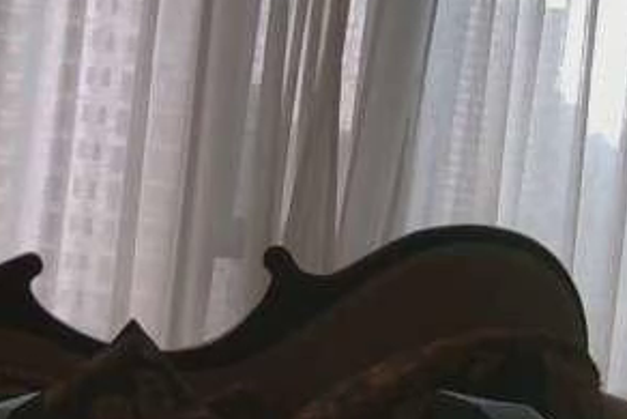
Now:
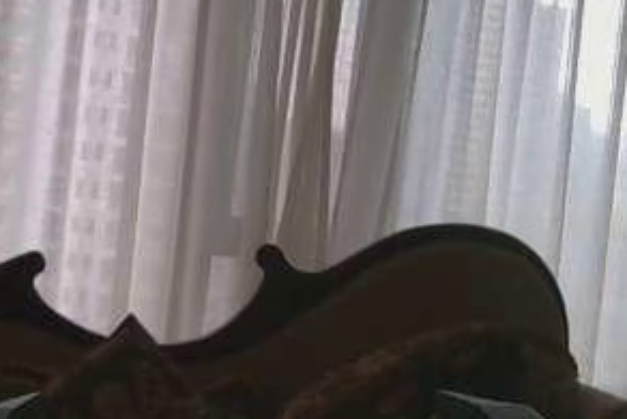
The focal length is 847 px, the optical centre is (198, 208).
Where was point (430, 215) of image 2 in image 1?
[440, 217]
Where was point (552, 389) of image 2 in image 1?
[574, 398]
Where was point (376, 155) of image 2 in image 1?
[385, 154]
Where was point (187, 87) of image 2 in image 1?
[190, 82]
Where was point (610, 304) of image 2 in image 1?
[625, 308]
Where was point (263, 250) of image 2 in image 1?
[270, 251]
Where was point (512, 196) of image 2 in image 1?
[524, 197]
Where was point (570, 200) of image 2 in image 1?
[583, 201]
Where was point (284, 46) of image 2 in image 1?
[290, 41]
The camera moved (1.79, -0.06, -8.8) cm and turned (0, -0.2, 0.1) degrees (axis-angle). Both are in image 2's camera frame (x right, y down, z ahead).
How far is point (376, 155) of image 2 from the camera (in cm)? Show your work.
In image 1: (385, 154)
Lens distortion: small
With the camera's turn undone = (385, 154) rotated by (0, 0.2, -0.1) degrees = (388, 154)
Disparity in x = 388 - 376 = 12 px
Pixels from centre = 388 - 198 = 190 px
Depth = (focal length * move right - pixels from centre * move ahead) / disparity = (847 * 1.79 - 190 * (-8.8)) / 12 = (1516.13 - (-1672)) / 12 = 3188.13 / 12 = 265.7 cm
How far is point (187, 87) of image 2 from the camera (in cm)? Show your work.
In image 1: (190, 82)
Lens distortion: small
With the camera's turn undone = (190, 82) rotated by (0, 0.2, -0.1) degrees = (193, 82)
Disparity in x = 193 - 187 = 6 px, too small to triangulate
Depth by eye ~ 252.8 cm
